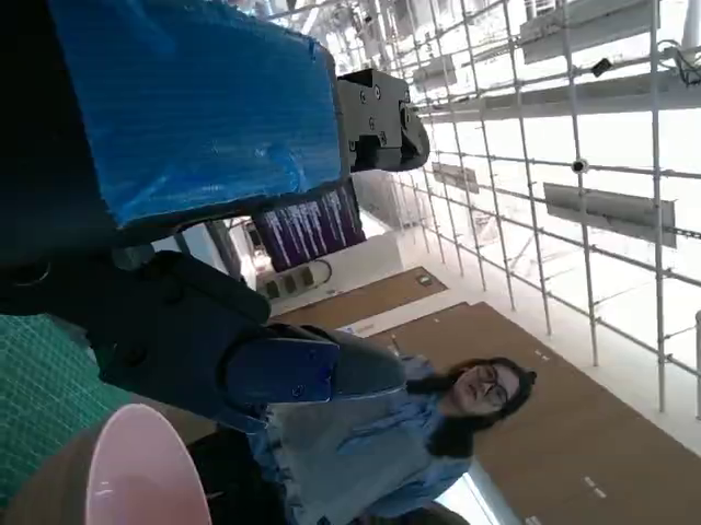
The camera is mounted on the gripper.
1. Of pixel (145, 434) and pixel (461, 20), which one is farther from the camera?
pixel (461, 20)
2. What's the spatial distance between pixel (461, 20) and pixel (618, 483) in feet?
11.9
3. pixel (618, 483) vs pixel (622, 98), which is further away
pixel (622, 98)
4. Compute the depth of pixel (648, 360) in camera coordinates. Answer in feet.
9.6
